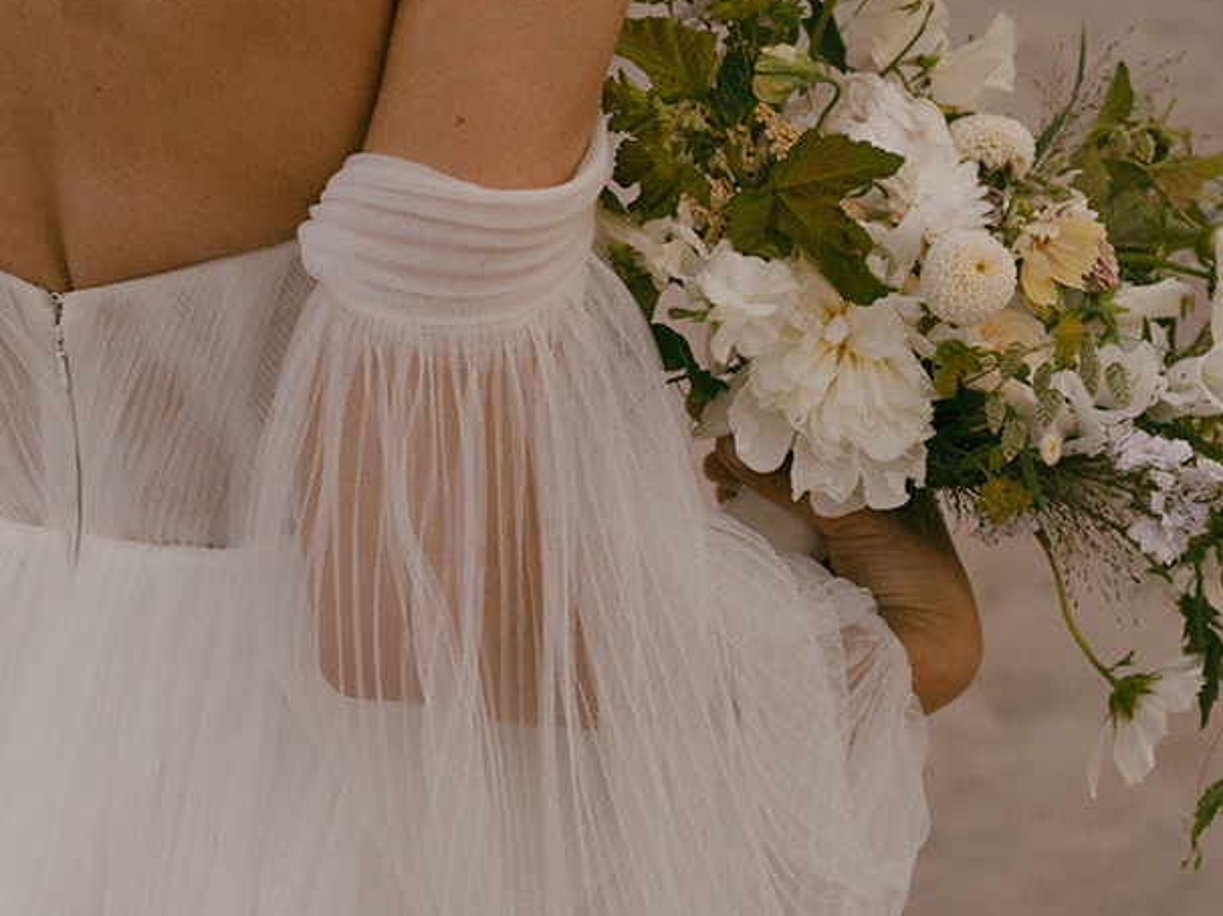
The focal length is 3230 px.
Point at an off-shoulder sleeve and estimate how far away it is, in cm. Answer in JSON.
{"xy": [572, 644], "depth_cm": 113.0}
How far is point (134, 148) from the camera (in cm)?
107.7
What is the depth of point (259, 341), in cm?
114.0
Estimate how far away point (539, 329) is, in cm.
109.7
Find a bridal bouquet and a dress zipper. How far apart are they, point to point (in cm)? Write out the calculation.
Bridal bouquet: at (965, 269), depth ~ 117.0 cm
Dress zipper: at (71, 404), depth ~ 116.5 cm
Offset across the image ~ 32.6 cm
Depth offset = 117.0 - 116.5 = 0.5 cm
Straight-line distance = sqrt(offset across the image**2 + depth offset**2) = sqrt(32.6**2 + 0.5**2) = 32.6 cm
